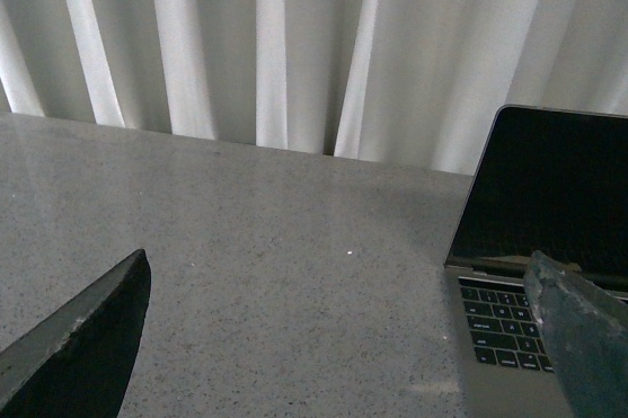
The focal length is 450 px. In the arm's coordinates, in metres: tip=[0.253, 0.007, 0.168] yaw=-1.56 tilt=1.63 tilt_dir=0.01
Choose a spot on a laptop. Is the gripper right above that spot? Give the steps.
Laptop: pixel (546, 222)
Spot straight below the gripper: below the image
Gap right in the image: about 0.251 m
Gap up in the image: about 0.292 m
Image right, in the arm's axes = (cos(yaw), sin(yaw)) = (cos(-1.56), sin(-1.56)) = (0.011, -1.000)
Image up, in the arm's axes = (-sin(yaw), cos(yaw)) = (1.000, 0.011)
Move = gap right * image right + gap up * image up = 0.251 * (0.011, -1.000) + 0.292 * (1.000, 0.011) = (0.295, -0.248) m
Target = tip + move = (0.253, 0.007) + (0.295, -0.248) = (0.548, -0.241) m
Length of the move = sqrt(0.295^2 + (-0.248)^2) = 0.385 m
Lined up (within 0.02 m)? 0.385 >= 0.02, so no
